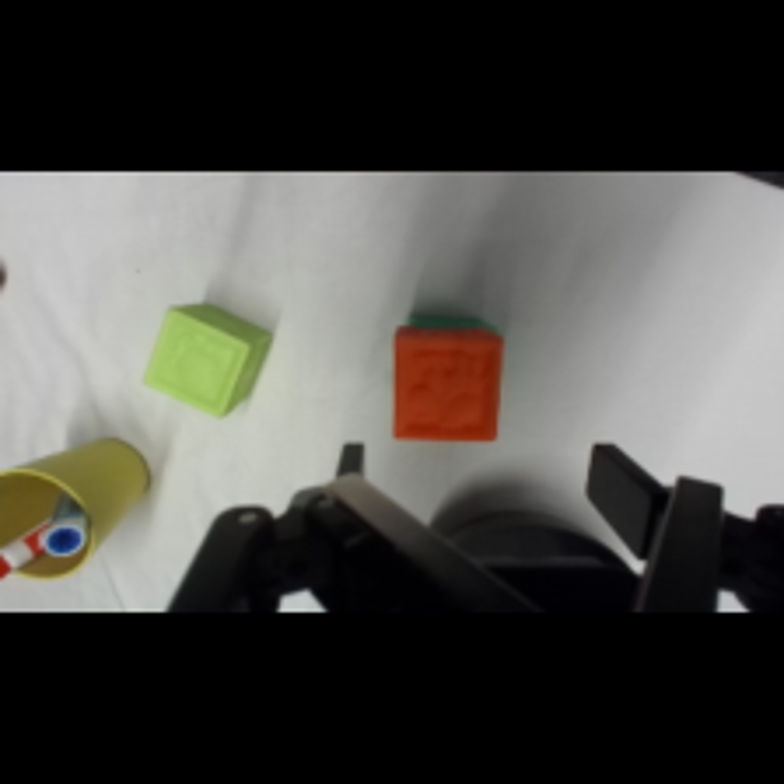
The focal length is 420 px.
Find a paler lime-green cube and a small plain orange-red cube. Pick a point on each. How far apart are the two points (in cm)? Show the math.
Paler lime-green cube: pixel (204, 358), depth ≈ 26.9 cm
Small plain orange-red cube: pixel (446, 383), depth ≈ 22.0 cm
Difference in the image plane ≈ 14.8 cm
Depth difference = 26.9 - 22.0 = 4.9 cm
Distance = √(difference in the image plane² + depth difference²) = √(14.8² + 4.9²) = 15.6 cm
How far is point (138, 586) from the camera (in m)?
0.37
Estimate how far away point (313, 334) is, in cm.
31.2
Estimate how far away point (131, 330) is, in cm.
31.4
